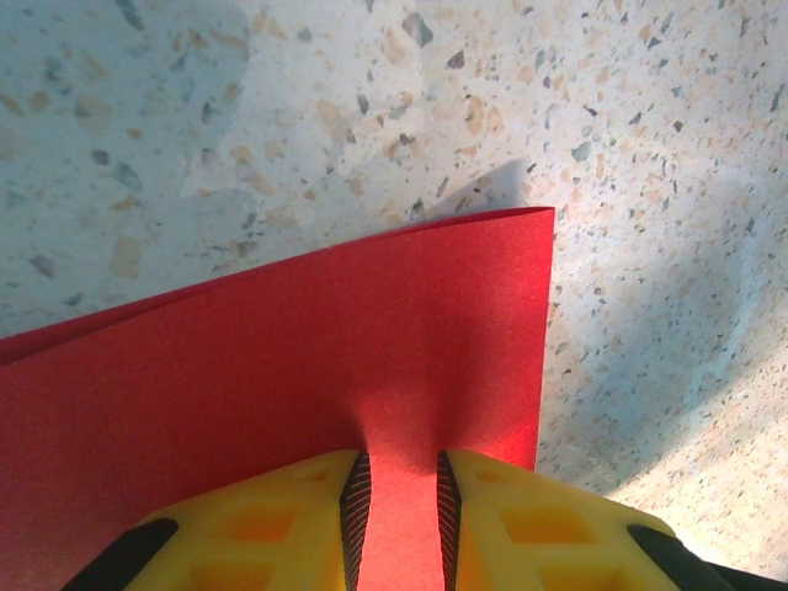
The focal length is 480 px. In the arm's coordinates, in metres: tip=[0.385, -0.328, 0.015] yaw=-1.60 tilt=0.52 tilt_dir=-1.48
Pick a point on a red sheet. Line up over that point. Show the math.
Red sheet: at (307, 344)
Going straight down, the gripper lands at: (397, 467)
Offset right in the picture ≈ -0.015 m
Offset up in the picture ≈ 0.032 m
Picture right, in the arm's axes = (cos(yaw), sin(yaw)) = (cos(-1.60), sin(-1.60)) = (-0.029, -1.000)
Picture up, in the arm's axes = (-sin(yaw), cos(yaw)) = (1.000, -0.029)
Move = offset right × picture right + offset up × picture up = -0.015 × (-0.029, -1.000) + 0.032 × (1.000, -0.029) = (0.032, 0.014) m
New position = tip + move = (0.385, -0.328) + (0.032, 0.014) = (0.417, -0.314) m
Distance to move = √(0.032² + 0.014²) = 0.035 m
Lined up before the move (within 0.02 m)? 0.035 ≥ 0.02, so no
